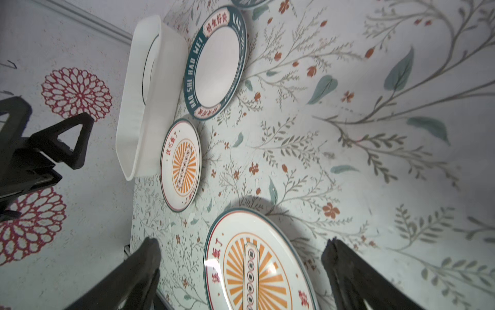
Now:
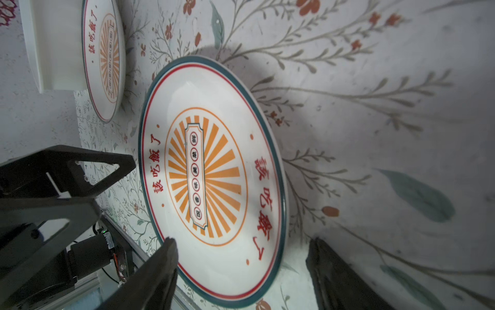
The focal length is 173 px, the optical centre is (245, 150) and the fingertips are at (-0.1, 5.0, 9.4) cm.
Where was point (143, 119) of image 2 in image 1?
[213, 228]
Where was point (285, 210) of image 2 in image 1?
out of view
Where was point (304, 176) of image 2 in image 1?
[331, 309]
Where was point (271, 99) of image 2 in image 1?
[308, 252]
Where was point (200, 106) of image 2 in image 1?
[258, 235]
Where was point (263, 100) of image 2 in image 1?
[302, 249]
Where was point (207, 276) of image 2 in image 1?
out of view
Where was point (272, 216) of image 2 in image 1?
out of view
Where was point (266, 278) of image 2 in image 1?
out of view
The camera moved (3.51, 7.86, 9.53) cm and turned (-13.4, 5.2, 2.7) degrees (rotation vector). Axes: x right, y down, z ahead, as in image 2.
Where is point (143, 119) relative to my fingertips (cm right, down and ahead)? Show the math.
In image 1: (213, 228)
Lens distortion: small, but non-square pixels can throw off triangulation
Depth by eye ≈ 17.7 cm
Right of the camera ≈ -10.5 cm
Down from the camera ≈ -3.0 cm
Offset = (right, down, depth) - fingertips = (-10.5, -3.0, 17.7) - (-0.1, 5.0, 9.4) = (-10.4, -8.0, 8.3) cm
Between the fingers? no
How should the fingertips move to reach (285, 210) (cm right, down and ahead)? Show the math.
In image 1: out of view, so can't triangulate
Depth by eye ≈ 9.1 cm
Right of the camera ≈ 2.1 cm
Down from the camera ≈ 3.0 cm
Offset = (right, down, depth) - fingertips = (2.1, 3.0, 9.1) - (-0.1, 5.0, 9.4) = (2.2, -2.0, -0.3) cm
Between the fingers? no
